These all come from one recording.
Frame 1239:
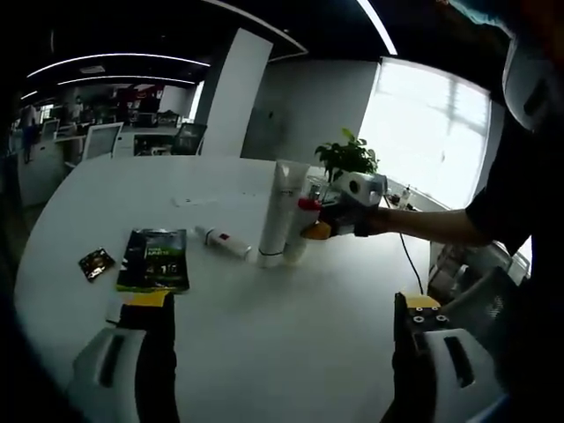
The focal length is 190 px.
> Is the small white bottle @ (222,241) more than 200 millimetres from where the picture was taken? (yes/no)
Yes.
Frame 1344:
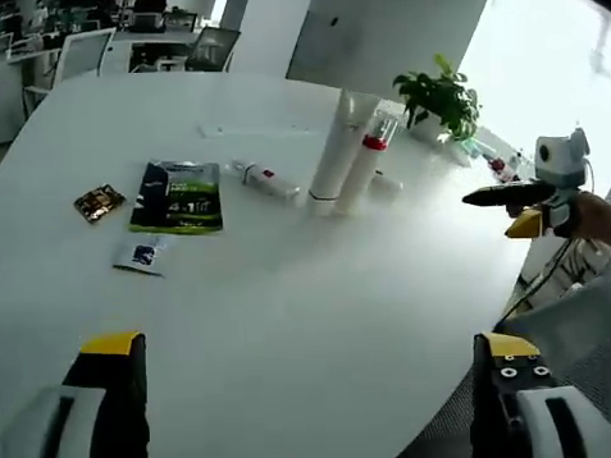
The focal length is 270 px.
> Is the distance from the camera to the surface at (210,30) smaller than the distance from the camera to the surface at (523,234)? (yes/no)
No.
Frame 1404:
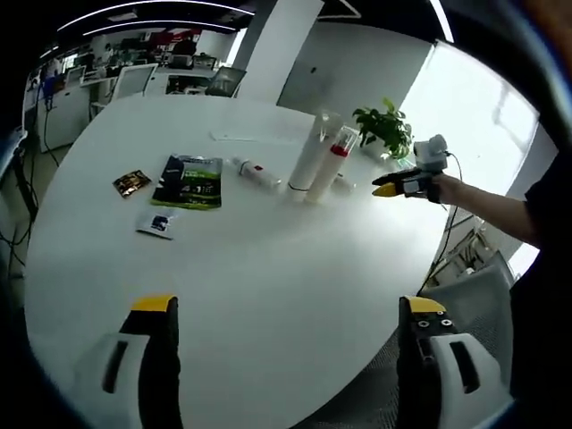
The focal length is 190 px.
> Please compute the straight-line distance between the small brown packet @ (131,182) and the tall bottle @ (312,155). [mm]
In the real scene, the small brown packet @ (131,182) and the tall bottle @ (312,155) are separated by 321 millimetres, point to point.
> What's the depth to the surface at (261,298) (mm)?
The camera is separated from the surface at (261,298) by 206 millimetres.
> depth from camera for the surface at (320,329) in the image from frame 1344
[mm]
The distance from the camera to the surface at (320,329) in the image from frame 1344 is 258 millimetres.
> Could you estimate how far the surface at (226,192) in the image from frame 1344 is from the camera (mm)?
Looking through the camera, the surface at (226,192) in the image from frame 1344 is about 374 millimetres away.
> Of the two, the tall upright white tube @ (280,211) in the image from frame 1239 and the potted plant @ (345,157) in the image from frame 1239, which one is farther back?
Comparing how far the tall upright white tube @ (280,211) in the image from frame 1239 and the potted plant @ (345,157) in the image from frame 1239 are from the camera, the farther is the potted plant.
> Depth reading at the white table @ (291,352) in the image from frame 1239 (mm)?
Relative to the camera, the white table @ (291,352) in the image from frame 1239 sits at a depth of 179 millimetres.
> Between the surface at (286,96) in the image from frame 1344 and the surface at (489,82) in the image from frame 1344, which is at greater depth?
Looking at the surface at (286,96) in the image from frame 1344 and the surface at (489,82) in the image from frame 1344, the one further back is the surface at (489,82) in the image from frame 1344.
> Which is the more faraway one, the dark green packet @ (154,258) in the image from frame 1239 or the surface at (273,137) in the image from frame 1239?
Between the surface at (273,137) in the image from frame 1239 and the dark green packet @ (154,258) in the image from frame 1239, the one that lies farther from the camera is the surface at (273,137) in the image from frame 1239.
